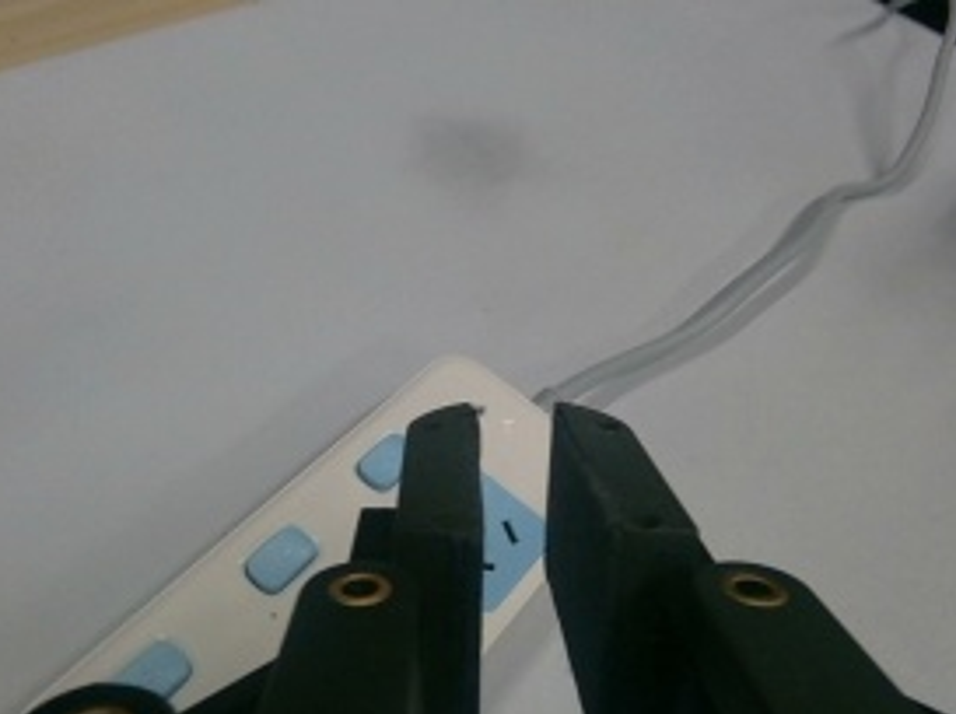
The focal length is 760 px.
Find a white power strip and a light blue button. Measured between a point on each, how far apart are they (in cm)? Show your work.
White power strip: at (204, 631), depth ≈ 18.6 cm
Light blue button: at (288, 551), depth ≈ 20.1 cm
Gap in the image plane ≈ 2.5 cm
Depth gap = 20.1 - 18.6 = 1.5 cm
Straight-line distance = sqrt(gap in the image plane^2 + depth gap^2) = sqrt(2.5^2 + 1.5^2) = 2.9 cm
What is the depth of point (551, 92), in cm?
39.7
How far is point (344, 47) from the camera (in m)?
0.39
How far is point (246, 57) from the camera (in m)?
0.37
